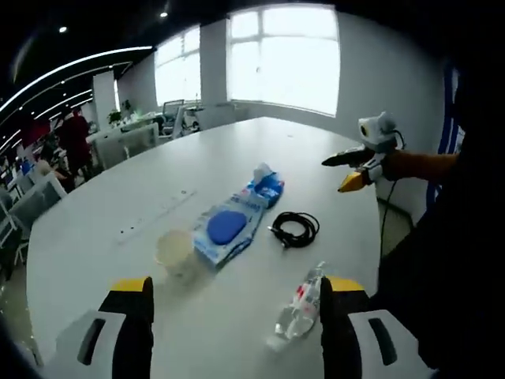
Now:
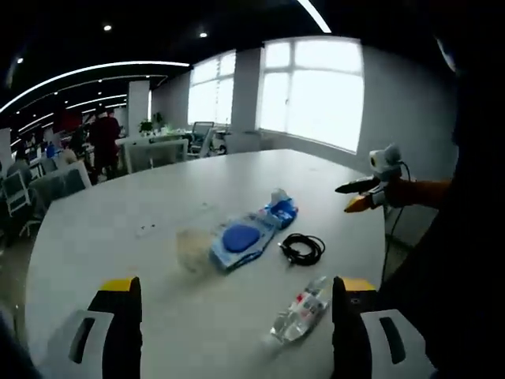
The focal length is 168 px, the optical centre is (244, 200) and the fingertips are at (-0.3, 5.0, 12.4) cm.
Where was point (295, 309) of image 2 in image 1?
[297, 305]
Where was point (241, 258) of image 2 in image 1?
[231, 250]
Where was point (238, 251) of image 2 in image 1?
[226, 242]
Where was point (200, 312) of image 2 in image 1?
[197, 319]
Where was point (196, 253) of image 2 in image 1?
[181, 254]
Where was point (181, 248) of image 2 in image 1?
[165, 250]
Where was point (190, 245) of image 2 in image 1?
[173, 244]
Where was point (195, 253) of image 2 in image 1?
[179, 254]
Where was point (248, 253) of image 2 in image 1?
[237, 243]
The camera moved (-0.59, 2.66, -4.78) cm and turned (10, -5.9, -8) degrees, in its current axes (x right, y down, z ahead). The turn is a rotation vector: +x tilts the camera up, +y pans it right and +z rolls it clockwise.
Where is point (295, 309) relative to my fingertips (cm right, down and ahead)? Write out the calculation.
In image 1: (297, 305)
Lens distortion: significant, but it mostly cancels in the depth
Without the rotation = (297, 305) rotated by (-10, 5.9, 8) degrees = (306, 366)
Disparity in y = 366 − 309 = 57 px
Pixels from centre = 366 − 200 = 166 px
Depth = (focal length × move down − pixels from centre × move ahead) / disparity = (168 × 2.66 − 166 × (-4.78)) / 57 = (446.88 − (-793.48)) / 57 = 1240.36 / 57 = 21.8 cm
Right of the camera ≈ 8.1 cm
Down from the camera ≈ 17.2 cm
Offset = (right, down, depth) − fingertips = (8.1, 17.2, 21.8) − (-0.3, 5.0, 12.4) = (8.4, 12.2, 9.4) cm
Is that point where the fingertips would close? no
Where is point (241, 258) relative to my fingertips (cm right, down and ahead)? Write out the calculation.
In image 1: (231, 250)
Lens distortion: small
Without the rotation = (231, 250) rotated by (-10, 5.9, 8) degrees = (239, 282)
Disparity in y = 282 − 258 = 24 px
Pixels from centre = 282 − 200 = 82 px
Depth = (focal length × move down − pixels from centre × move ahead) / disparity = (168 × 2.66 − 82 × (-4.78)) / 24 = (446.88 − (-391.96)) / 24 = 838.84 / 24 = 35.0 cm
Right of the camera ≈ -0.6 cm
Down from the camera ≈ 12.5 cm
Offset = (right, down, depth) − fingertips = (-0.6, 12.5, 35.0) − (-0.3, 5.0, 12.4) = (-0.3, 7.5, 22.6) cm
Is that point where the fingertips would close? no
